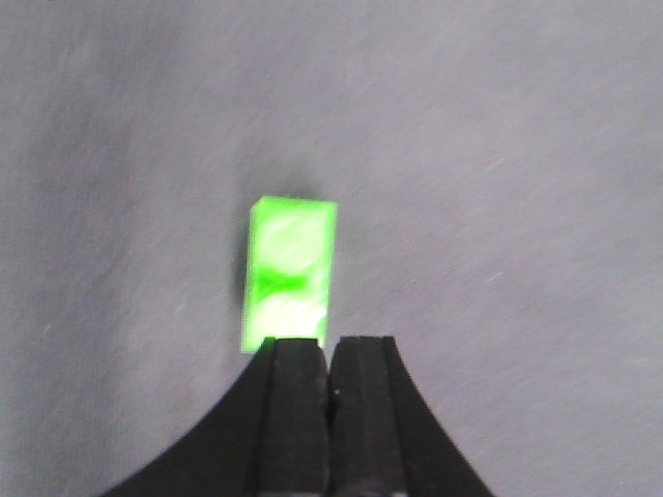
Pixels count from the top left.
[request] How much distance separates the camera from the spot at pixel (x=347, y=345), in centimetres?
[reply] About 10.4 cm.
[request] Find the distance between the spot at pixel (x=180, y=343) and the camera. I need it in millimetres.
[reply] About 242 mm.
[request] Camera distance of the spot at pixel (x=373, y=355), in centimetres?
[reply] About 10.1 cm.
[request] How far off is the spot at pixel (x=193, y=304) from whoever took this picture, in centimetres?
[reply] About 24.1 cm.
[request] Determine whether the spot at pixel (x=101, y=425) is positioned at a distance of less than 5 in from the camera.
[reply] No.
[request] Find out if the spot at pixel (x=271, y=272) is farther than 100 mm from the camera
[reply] Yes.
